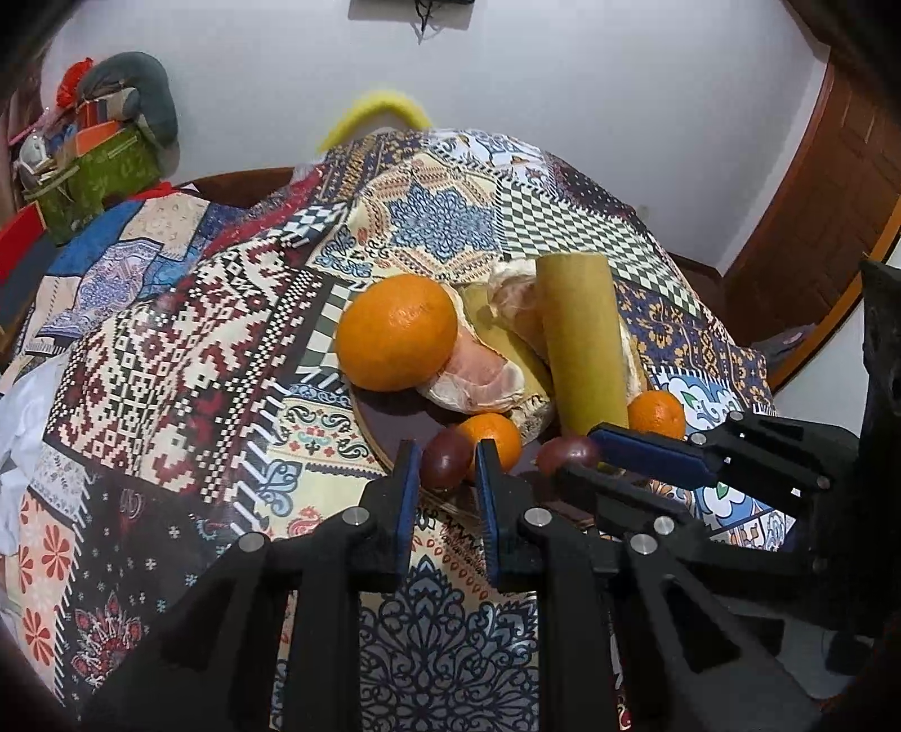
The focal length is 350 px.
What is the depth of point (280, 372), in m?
0.175
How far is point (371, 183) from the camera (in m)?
0.318
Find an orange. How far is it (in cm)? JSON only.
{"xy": [395, 337], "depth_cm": 15.1}
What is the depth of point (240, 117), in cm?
87.4
